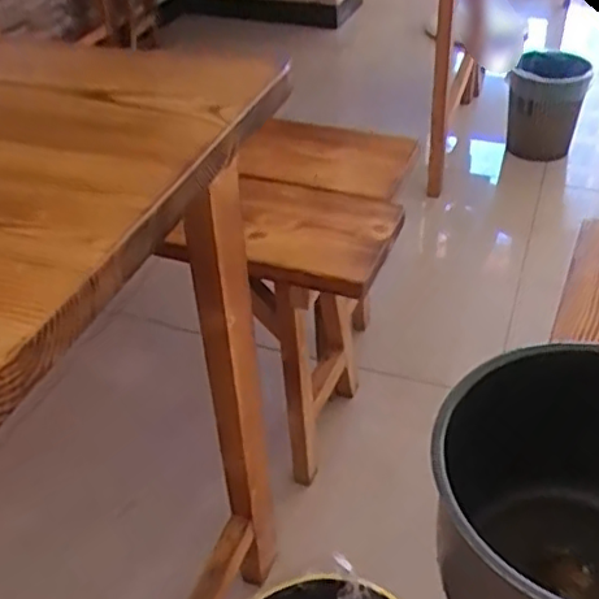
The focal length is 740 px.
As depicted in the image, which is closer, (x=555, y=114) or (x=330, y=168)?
(x=330, y=168)

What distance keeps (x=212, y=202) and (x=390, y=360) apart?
94.7 centimetres

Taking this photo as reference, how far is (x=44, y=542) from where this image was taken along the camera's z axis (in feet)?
4.757

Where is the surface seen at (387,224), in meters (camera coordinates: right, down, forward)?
(0.113, -0.096, 0.939)

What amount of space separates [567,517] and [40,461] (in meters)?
1.074

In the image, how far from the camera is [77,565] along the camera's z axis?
1.507 meters

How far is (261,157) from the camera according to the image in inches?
36.95

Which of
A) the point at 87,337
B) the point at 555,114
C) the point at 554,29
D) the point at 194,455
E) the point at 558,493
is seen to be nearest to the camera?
the point at 558,493

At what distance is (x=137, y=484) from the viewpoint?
1686mm

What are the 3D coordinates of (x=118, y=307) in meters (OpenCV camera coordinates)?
(-0.333, 0.014, 1.371)

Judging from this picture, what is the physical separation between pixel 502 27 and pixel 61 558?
1.860 m

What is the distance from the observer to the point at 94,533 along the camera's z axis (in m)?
1.547

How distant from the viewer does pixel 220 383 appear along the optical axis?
759 mm

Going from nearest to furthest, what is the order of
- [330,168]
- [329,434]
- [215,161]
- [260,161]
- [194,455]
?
[215,161], [260,161], [330,168], [329,434], [194,455]

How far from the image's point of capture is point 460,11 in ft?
5.573

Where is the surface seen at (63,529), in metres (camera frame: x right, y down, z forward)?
(-0.470, 0.458, 1.484)

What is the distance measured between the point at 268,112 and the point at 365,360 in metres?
0.971

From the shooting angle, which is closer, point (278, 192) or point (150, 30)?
point (278, 192)

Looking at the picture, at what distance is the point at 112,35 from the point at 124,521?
39.14 inches

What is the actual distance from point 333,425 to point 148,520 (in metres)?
0.621

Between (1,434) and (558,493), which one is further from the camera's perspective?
(1,434)

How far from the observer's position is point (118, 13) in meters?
1.418

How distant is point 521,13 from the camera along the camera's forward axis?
2191 mm
